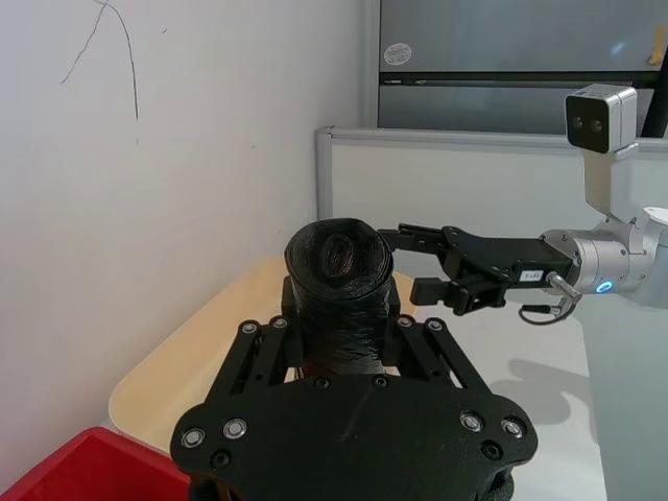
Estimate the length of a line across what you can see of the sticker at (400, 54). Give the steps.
Real span ≈ 6.1 cm
Edges: (384, 54), (411, 54)
Span in pixels = 411 - 384 = 27 px
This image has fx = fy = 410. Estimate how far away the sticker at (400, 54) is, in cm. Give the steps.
Distance = focal length * real span / span in pixels = 410 * 6.1 / 27 = 92.6 cm
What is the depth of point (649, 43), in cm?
76.0
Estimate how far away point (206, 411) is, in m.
0.105
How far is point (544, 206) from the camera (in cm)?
70.5
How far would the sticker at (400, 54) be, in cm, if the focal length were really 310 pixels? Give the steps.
Distance = focal length * real span / span in pixels = 310 * 6.1 / 27 = 70.0 cm
